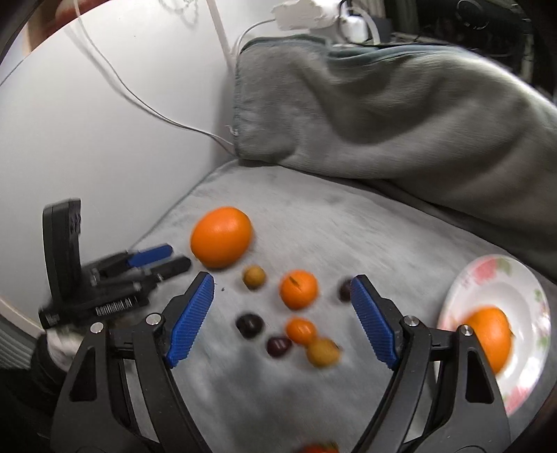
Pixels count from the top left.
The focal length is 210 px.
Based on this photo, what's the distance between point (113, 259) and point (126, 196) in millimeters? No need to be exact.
Approximately 126 mm.
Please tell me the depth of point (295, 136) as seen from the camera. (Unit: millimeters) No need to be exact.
Point (295, 136) sits about 296 mm away.
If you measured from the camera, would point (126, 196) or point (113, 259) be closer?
Point (113, 259), by the look of it.
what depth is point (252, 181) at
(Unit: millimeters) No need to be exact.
Maybe 335 mm.
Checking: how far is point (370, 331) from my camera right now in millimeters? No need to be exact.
Roughly 82 mm.
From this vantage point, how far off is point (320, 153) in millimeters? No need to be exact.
The camera is 282 mm from point (320, 153).
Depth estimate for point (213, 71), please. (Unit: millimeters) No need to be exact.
295 mm, roughly.
